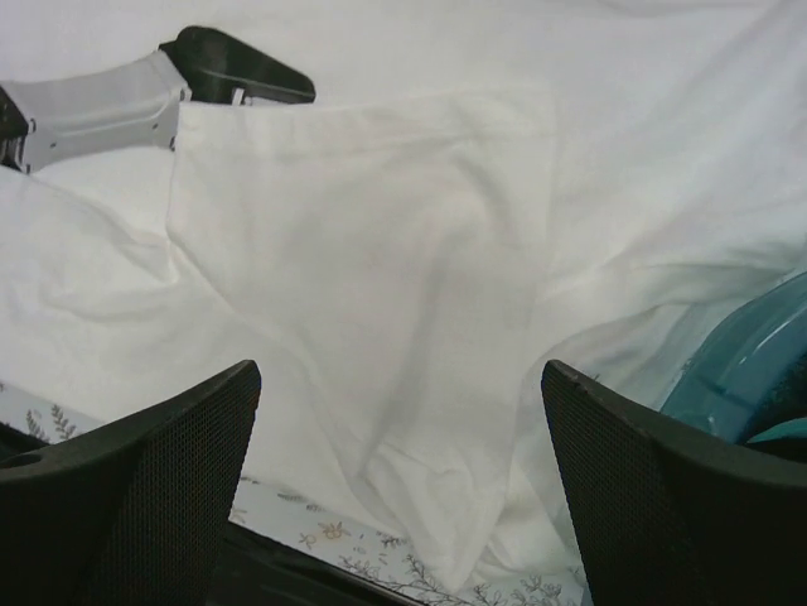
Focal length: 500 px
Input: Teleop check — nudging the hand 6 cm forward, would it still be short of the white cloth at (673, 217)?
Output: Yes
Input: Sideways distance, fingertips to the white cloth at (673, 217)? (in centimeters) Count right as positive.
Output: +12.9
